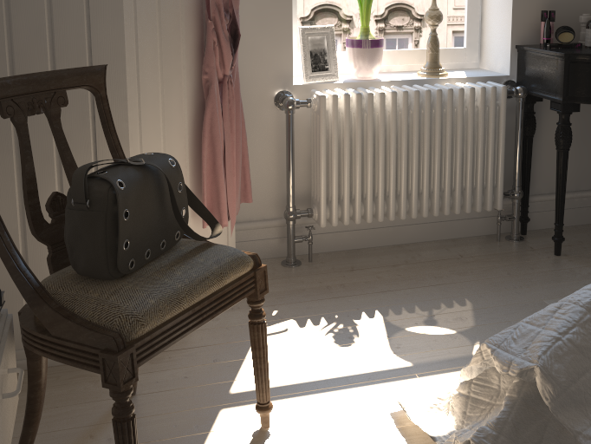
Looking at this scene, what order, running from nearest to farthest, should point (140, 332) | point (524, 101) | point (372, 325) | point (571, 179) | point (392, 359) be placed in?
point (140, 332), point (392, 359), point (372, 325), point (524, 101), point (571, 179)

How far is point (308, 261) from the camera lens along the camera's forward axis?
121 inches

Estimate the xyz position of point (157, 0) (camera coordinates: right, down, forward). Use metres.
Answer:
(-0.41, -0.65, 2.21)

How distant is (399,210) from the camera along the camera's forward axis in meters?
3.07

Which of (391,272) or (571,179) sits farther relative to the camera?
(571,179)

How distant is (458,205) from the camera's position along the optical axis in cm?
310

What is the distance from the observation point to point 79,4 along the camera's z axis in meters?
2.06

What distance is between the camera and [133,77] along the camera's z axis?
85.6 inches

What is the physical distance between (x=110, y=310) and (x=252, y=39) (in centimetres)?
156

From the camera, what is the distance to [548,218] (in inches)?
134

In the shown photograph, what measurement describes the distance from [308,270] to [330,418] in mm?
989

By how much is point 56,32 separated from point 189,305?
35.4 inches

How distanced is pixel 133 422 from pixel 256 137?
1585mm

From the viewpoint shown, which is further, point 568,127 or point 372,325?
point 568,127

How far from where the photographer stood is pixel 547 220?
3411 mm

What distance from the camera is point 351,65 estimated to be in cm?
307

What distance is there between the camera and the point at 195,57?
7.88 ft

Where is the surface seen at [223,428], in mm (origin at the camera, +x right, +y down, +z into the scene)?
(-180, 510, 2027)

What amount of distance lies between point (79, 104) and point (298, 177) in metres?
1.13

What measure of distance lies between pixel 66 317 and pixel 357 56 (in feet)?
5.98

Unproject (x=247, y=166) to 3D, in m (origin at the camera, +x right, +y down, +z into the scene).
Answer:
(-0.17, -0.20, 2.72)

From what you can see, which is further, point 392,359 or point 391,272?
point 391,272

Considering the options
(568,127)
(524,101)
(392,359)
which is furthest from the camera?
(524,101)
